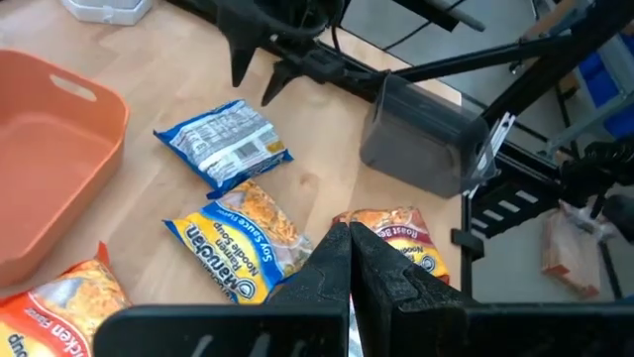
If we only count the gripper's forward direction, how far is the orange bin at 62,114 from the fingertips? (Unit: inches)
10.2
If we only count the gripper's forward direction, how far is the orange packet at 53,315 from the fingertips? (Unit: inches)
3.9
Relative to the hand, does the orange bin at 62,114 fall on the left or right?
left
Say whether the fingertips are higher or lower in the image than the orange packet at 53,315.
higher
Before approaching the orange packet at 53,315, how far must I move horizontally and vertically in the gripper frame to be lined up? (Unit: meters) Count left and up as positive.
+0.218, -0.128
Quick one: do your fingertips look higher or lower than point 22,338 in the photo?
higher
